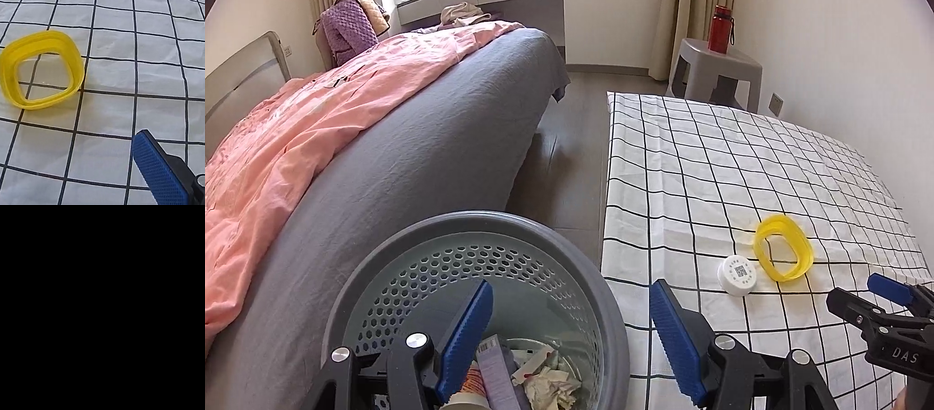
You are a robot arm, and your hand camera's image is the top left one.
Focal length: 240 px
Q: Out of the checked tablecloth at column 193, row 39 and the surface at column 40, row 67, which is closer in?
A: the surface at column 40, row 67
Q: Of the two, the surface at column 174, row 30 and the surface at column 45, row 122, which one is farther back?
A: the surface at column 174, row 30
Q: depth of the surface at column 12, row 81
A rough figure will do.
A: 20 centimetres
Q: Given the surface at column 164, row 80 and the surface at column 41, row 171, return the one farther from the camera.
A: the surface at column 164, row 80
